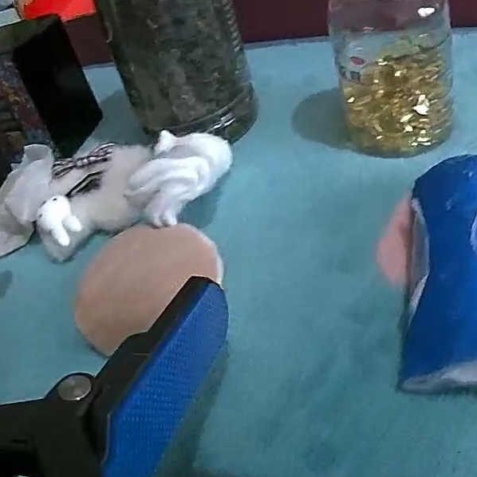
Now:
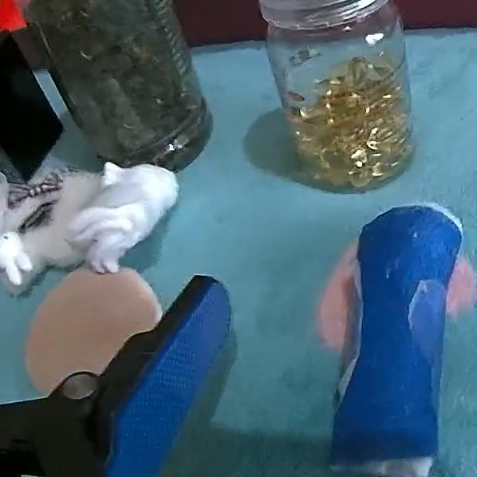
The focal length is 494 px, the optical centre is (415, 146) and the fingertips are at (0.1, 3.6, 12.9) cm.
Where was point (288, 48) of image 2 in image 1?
[351, 16]
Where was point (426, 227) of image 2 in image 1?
out of view
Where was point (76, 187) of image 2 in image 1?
[126, 157]
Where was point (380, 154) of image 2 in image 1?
[426, 119]
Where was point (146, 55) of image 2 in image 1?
[207, 29]
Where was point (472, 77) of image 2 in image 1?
out of view
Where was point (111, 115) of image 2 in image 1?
[168, 85]
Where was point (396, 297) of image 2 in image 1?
[458, 223]
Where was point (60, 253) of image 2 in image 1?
[113, 213]
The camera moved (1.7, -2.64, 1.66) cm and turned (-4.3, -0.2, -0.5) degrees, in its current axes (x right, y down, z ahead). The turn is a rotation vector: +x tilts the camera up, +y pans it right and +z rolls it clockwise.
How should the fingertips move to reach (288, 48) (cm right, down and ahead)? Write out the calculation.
In image 1: (351, 16)
Lens distortion: small
Without the rotation = (351, 16) rotated by (4.3, 0.2, 0.5) degrees = (353, -25)
Parallax in y = -25 - 48 = -73 px
Pixels from centre = -25 - 146 = -171 px
Depth = (focal length × move down - pixels from centre × move ahead) / parallax = (494 × (-2.64) - (-171) × 1.66) / (-73) = (-1304.16 - (-283.86)) / (-73) = -1020.3 / (-73) = 14.0 cm
Right of the camera ≈ -3.8 cm
Down from the camera ≈ -2.9 cm
From the fingertips = (right, down, depth) - fingertips = (-3.8, -2.9, 14.0) - (0.1, 3.6, 12.9) = (-3.9, -6.5, 1.1) cm
Would the fingertips close on that exact spot? no
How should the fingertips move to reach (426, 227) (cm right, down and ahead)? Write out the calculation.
In image 1: out of view, so can't triangulate
Depth by eye ≈ 13.5 cm
Right of the camera = (x - centre x) × depth / focal length = (426 - 415) × 13.5 / 494 = 0.3 cm
Down from the camera = (y - centre y) × depth / focal length = (227 - 146) × 13.5 / 494 = 2.2 cm
From the fingertips = (right, down, depth) - fingertips = (0.3, 2.2, 13.5) - (0.1, 3.6, 12.9) = (0.2, -1.4, 0.6) cm
Would the fingertips close on that exact spot? maybe
